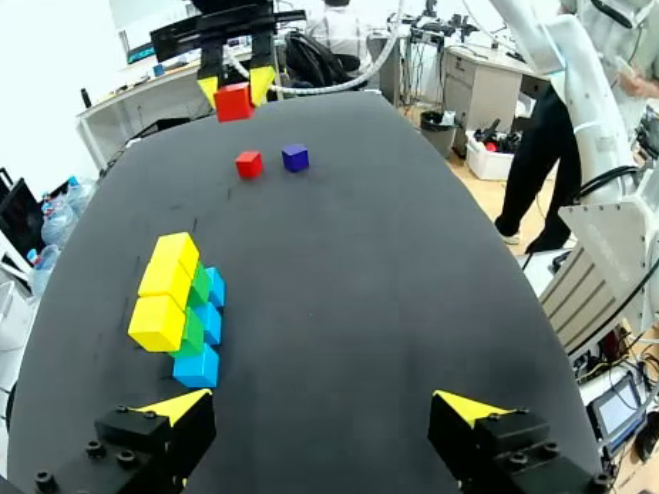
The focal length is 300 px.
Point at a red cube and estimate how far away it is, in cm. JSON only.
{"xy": [248, 164], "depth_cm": 41.6}
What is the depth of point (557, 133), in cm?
72.0
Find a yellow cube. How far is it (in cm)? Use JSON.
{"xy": [157, 322], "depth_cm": 18.4}
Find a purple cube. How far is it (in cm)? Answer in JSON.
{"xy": [296, 161], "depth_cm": 41.9}
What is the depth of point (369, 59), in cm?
155.7
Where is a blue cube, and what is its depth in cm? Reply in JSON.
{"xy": [208, 313], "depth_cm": 25.6}
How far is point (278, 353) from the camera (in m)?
0.258
